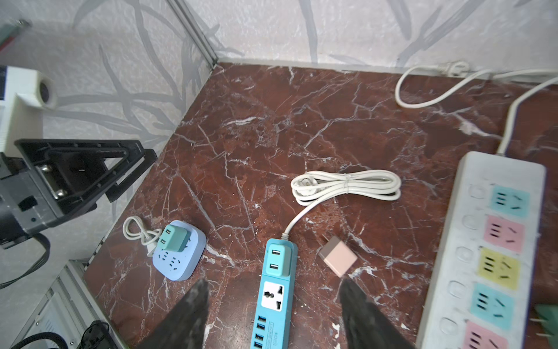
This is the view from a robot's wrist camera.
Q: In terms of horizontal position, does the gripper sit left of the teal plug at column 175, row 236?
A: nope
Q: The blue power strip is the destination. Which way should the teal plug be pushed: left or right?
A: right
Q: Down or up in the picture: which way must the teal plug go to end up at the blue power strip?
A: down
